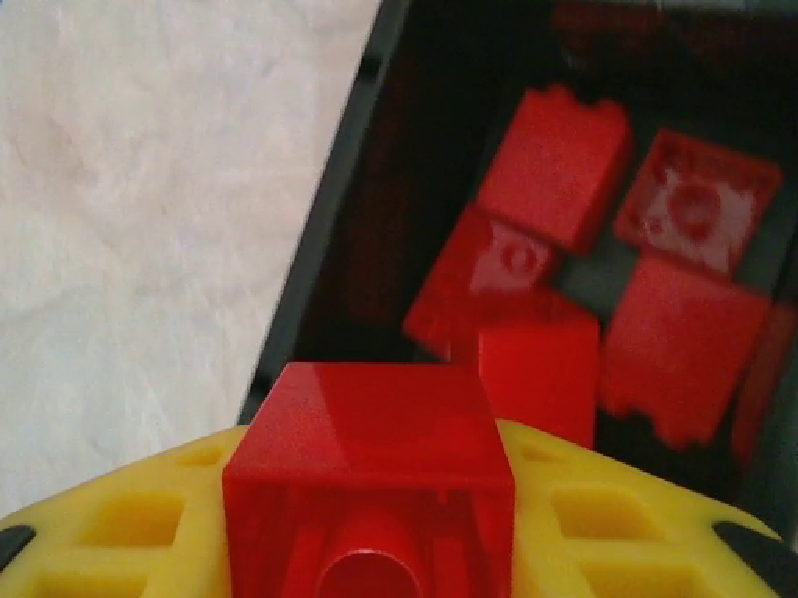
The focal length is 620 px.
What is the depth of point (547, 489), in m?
0.070
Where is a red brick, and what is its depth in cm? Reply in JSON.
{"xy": [369, 450], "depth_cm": 6.9}
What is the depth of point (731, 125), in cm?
17.7
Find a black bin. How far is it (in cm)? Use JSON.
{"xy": [336, 210], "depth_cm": 16.1}
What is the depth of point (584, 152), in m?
0.176
